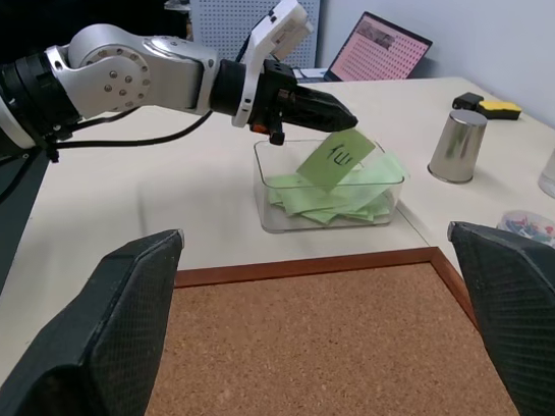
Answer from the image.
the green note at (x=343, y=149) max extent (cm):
7
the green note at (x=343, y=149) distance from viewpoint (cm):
40
